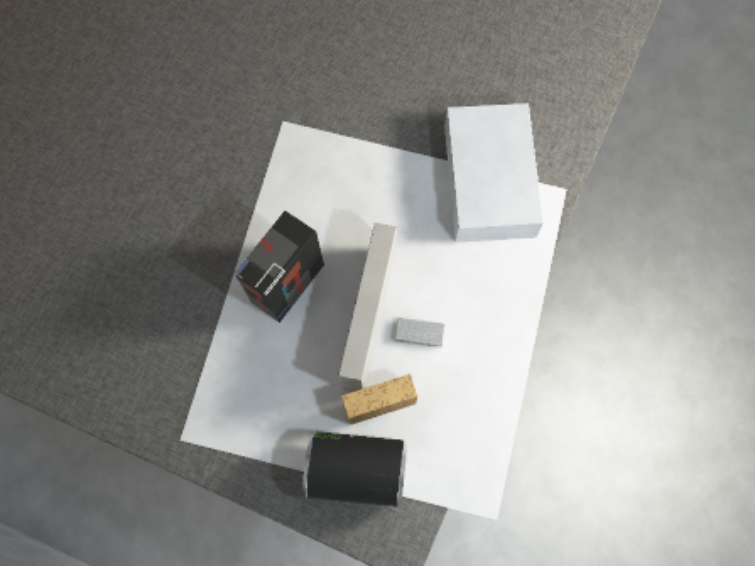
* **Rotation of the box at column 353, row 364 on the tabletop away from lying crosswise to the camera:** 78°
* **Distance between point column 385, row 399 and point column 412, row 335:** 10.4 cm
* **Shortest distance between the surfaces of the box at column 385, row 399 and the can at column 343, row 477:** 1.5 cm
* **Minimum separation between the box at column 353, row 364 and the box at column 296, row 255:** 5.8 cm
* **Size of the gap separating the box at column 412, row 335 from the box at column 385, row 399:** 4.8 cm
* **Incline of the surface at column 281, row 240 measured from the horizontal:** 0°
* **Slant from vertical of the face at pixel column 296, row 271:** 1°
